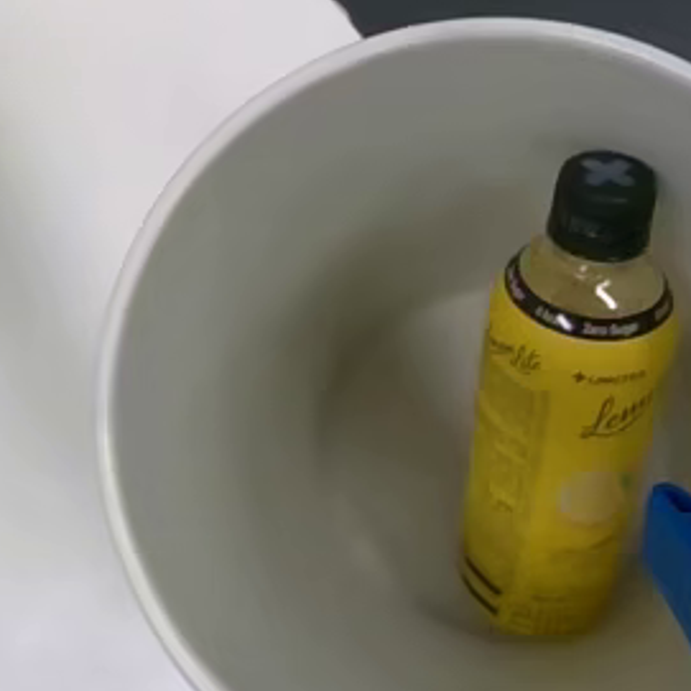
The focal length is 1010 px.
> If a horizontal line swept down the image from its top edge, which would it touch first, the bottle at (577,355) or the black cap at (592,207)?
The black cap
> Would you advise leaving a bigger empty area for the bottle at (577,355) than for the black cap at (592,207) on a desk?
Yes
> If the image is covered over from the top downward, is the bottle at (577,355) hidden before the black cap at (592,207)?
No
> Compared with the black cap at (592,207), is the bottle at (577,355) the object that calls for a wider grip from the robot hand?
Yes
